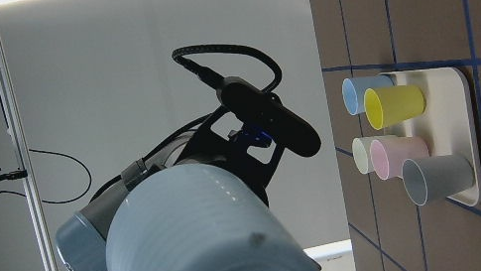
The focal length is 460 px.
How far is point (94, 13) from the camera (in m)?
2.53
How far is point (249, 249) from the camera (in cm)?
19.0
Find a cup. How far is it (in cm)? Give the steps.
Position in the image: (433, 177)
Edges: (431, 157), (445, 196)
Size in the image = √((445 − 431)² + (196 − 157)²) = 41 px
Real size ≈ 6.3 cm
Distance from the camera = focal length × real size ÷ size in the image = 460 × 6.3 ÷ 41 = 70.7 cm
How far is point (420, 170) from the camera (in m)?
0.71
